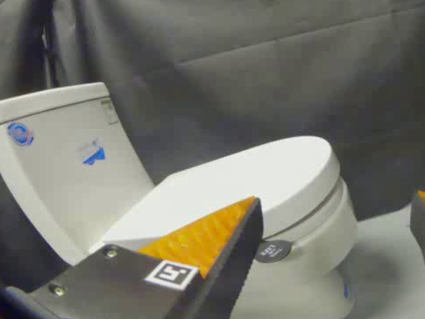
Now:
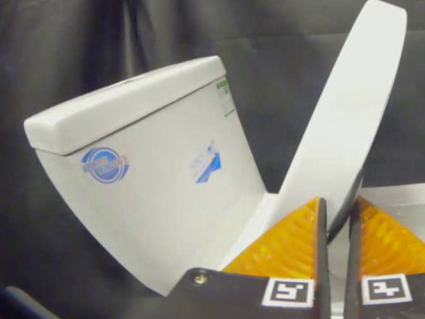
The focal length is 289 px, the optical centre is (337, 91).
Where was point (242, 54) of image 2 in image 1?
[137, 90]
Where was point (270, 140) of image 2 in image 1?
[166, 159]
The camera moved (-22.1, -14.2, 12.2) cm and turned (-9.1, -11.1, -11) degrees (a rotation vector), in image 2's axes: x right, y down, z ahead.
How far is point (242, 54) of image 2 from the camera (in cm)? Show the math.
In image 1: (137, 90)
Lens distortion: too large to triangulate
Depth by eye ~ 77.0 cm
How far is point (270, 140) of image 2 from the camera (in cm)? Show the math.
In image 1: (166, 159)
Lens distortion: too large to triangulate
Depth by eye ~ 83.0 cm
